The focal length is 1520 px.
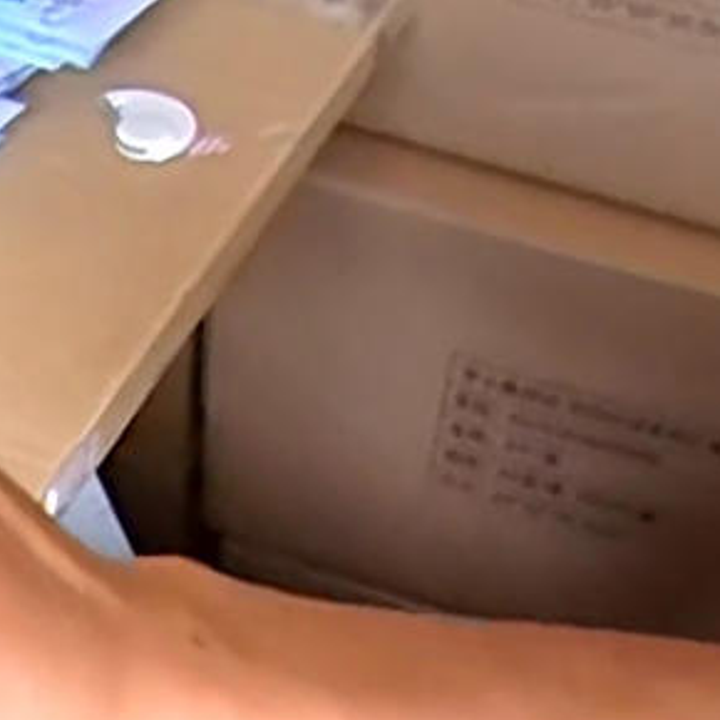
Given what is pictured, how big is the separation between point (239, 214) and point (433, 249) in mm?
220

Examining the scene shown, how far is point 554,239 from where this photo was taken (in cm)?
78.5

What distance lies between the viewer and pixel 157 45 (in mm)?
682

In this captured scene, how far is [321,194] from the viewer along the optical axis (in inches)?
31.79

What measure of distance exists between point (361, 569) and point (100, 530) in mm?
247

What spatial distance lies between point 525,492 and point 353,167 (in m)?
0.225

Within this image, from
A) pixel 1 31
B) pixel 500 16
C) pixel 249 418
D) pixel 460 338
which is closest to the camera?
pixel 1 31

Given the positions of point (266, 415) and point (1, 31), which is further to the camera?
point (266, 415)

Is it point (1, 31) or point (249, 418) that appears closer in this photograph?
point (1, 31)

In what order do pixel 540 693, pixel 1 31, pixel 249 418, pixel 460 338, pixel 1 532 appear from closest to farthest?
pixel 1 532 → pixel 540 693 → pixel 1 31 → pixel 460 338 → pixel 249 418

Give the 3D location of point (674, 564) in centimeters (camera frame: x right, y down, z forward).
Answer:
(18.3, 11.9, 91.6)

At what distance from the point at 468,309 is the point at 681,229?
0.390 feet

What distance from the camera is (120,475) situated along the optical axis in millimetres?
1075

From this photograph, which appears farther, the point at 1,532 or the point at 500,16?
the point at 500,16

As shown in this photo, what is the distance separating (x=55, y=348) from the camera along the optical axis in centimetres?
53.3

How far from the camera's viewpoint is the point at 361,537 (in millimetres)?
981

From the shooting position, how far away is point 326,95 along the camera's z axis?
66.7cm

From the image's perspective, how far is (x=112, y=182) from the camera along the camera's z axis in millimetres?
611

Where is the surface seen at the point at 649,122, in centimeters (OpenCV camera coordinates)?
(14.4, -11.9, 76.6)

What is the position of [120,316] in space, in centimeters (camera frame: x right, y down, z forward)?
(-8.8, -1.6, 55.3)

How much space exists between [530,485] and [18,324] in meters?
0.426

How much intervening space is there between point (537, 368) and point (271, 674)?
0.582 metres

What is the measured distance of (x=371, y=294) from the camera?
0.839 m
